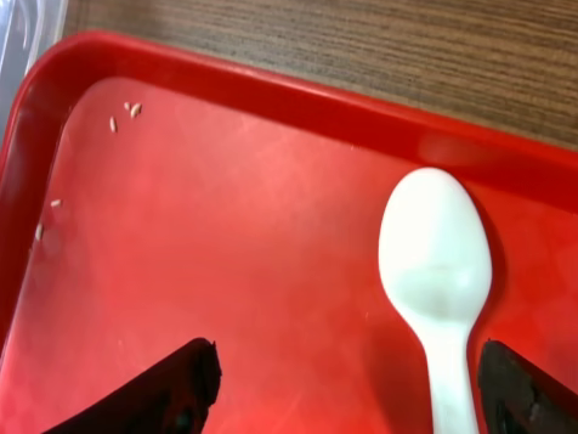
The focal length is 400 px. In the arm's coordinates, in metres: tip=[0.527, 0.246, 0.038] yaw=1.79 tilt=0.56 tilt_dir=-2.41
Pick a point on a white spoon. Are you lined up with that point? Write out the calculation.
White spoon: pixel (435, 252)
Spot straight below the gripper: (381, 323)
Gap right in the picture ≈ 0.019 m
Gap up in the picture ≈ 0.025 m
Picture right, in the arm's axes = (cos(yaw), sin(yaw)) = (cos(1.79), sin(1.79)) = (-0.217, 0.976)
Picture up, in the arm's axes = (-sin(yaw), cos(yaw)) = (-0.976, -0.217)
Move = gap right × picture right + gap up × picture up = 0.019 × (-0.217, 0.976) + 0.025 × (-0.976, -0.217) = (-0.029, 0.013) m
Target = tip + move = (0.527, 0.246) + (-0.029, 0.013) = (0.498, 0.259) m
Distance to move = √((-0.029)² + 0.013²) = 0.032 m
Lined up (within 0.02 m)? 0.032 ≥ 0.02, so no
